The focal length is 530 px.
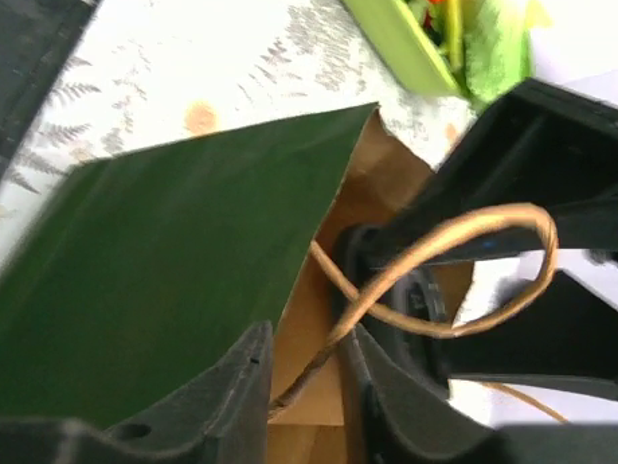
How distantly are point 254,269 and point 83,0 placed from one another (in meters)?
0.34

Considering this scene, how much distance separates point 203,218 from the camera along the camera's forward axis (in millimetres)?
229

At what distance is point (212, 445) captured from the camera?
67 millimetres

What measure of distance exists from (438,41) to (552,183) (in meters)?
0.53

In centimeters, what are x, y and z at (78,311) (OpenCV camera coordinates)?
(-10.9, 3.8, 24.7)

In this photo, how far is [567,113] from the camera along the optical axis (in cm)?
16.3

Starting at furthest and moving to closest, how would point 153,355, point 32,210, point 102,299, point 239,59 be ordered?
point 239,59 > point 32,210 > point 102,299 > point 153,355

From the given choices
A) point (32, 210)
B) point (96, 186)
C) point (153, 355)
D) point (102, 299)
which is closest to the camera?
point (153, 355)

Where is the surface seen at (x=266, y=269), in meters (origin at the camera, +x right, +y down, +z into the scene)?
(-0.014, 0.013, 0.180)

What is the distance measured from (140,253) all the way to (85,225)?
0.09 meters

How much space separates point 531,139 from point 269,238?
3.73 inches

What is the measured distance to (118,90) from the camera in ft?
1.40

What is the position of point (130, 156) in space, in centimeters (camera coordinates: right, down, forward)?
(-11.2, -4.7, 33.6)

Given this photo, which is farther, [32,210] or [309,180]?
[32,210]

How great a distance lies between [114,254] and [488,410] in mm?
675

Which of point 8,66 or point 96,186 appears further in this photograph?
point 8,66

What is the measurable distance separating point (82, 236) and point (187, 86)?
0.21 metres

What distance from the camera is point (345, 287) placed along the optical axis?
0.19 meters

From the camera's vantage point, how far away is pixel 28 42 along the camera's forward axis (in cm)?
38.7

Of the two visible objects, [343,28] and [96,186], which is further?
[343,28]

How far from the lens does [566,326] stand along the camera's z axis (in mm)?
219

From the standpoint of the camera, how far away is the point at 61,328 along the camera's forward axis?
0.25 meters

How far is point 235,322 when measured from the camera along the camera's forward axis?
0.562 feet
